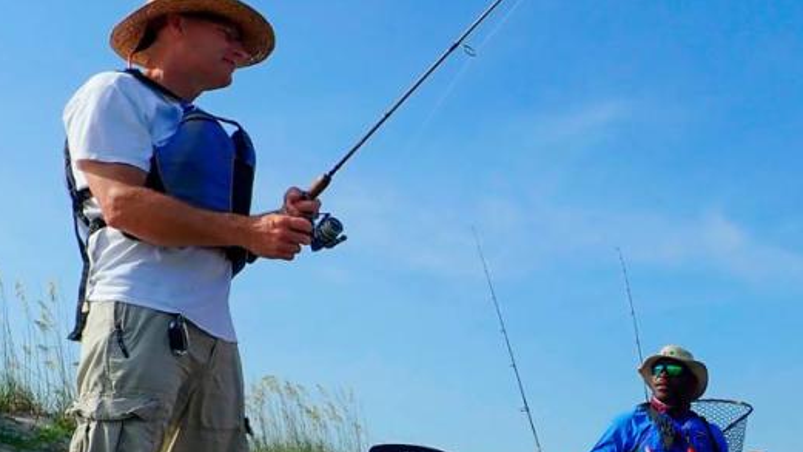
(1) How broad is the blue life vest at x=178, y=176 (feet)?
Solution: 1.8
